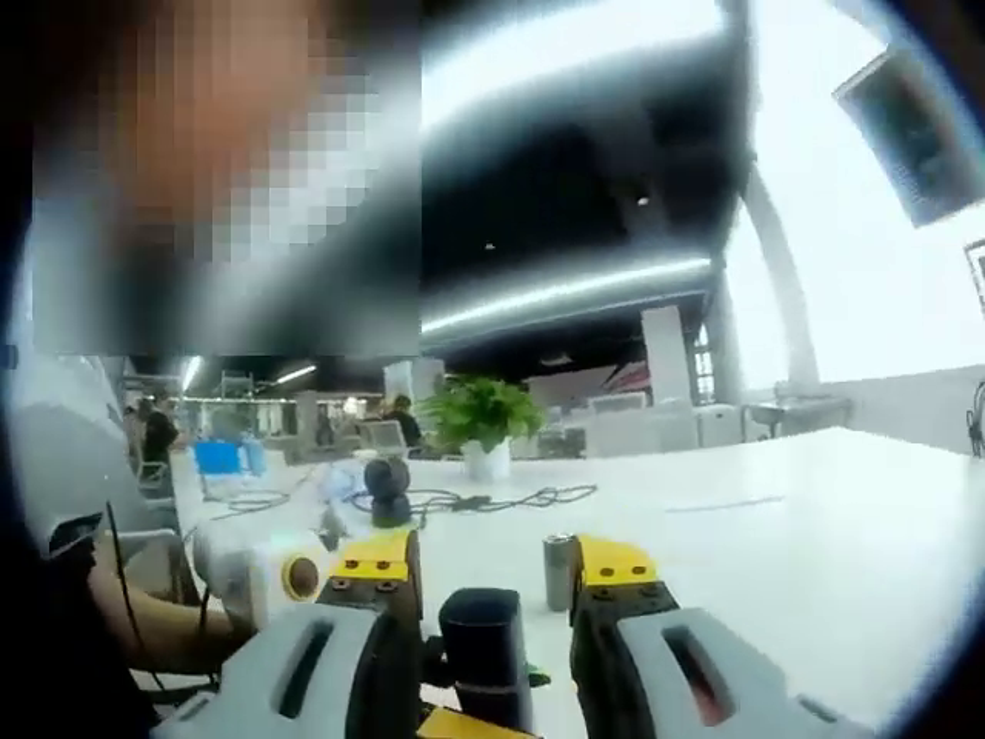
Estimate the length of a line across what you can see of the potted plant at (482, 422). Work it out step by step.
True size ~ 25.8 cm
Edge pixels: (455, 449), (518, 388)
Size in pixels = sqrt((518 - 455)**2 + (449 - 388)**2) = 88 px
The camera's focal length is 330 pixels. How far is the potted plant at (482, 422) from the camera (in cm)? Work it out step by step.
Distance = focal length * true size / size in pixels = 330 * 25.8 / 88 = 96.8 cm
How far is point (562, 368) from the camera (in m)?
5.441
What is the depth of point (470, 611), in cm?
9.5
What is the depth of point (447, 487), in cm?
90.8
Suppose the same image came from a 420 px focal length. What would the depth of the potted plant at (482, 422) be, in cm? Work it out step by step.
Distance = focal length * true size / size in pixels = 420 * 25.8 / 88 = 123.1 cm
